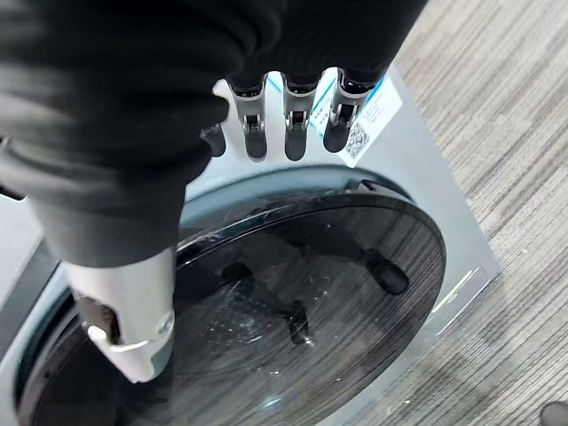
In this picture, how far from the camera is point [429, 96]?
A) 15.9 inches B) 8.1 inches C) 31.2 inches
C) 31.2 inches
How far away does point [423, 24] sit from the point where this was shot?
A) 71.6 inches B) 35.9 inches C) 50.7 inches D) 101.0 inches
B) 35.9 inches
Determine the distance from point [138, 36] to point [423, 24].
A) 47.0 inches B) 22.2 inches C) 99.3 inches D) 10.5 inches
A) 47.0 inches
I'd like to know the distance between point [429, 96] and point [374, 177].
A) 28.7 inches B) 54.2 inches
A) 28.7 inches
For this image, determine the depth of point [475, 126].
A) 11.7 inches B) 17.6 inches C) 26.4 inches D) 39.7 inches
C) 26.4 inches
